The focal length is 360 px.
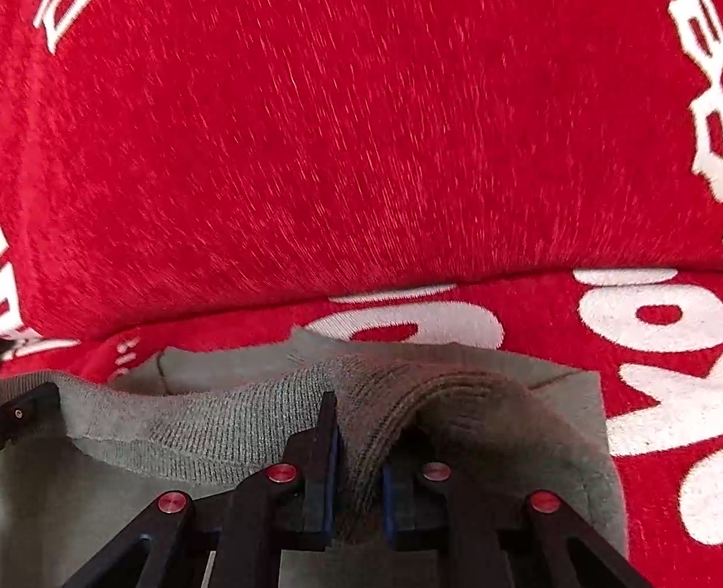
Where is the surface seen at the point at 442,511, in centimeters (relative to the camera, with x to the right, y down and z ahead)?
(1.9, 4.8, 6.8)

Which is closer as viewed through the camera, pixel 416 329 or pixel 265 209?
pixel 265 209

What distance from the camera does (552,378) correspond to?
165mm

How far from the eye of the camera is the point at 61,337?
0.355 m

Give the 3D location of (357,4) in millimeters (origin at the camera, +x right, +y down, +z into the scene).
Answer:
(-1, -139, 131)

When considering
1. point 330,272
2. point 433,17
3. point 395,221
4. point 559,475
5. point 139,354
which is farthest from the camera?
point 139,354

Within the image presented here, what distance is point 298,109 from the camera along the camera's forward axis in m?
0.162

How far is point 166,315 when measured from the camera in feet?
0.957

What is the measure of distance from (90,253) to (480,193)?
0.951ft

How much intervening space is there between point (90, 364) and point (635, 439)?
1.612 feet

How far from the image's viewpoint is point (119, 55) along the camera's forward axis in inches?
5.95

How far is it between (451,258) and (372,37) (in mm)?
136

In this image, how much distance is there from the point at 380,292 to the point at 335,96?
6.00 inches

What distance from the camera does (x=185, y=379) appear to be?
9.58 inches

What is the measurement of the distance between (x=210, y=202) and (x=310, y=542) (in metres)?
0.189

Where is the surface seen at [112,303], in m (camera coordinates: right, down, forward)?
(-0.233, 0.006, 0.278)

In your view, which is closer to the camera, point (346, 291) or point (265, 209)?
point (265, 209)

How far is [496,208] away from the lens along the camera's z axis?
182mm

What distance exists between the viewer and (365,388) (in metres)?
0.107

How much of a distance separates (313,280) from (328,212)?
0.194 feet

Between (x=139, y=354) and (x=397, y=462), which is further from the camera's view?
(x=139, y=354)

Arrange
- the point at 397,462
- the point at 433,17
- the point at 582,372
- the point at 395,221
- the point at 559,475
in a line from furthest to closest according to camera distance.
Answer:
the point at 395,221 → the point at 582,372 → the point at 433,17 → the point at 559,475 → the point at 397,462

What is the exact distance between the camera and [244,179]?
0.187 meters
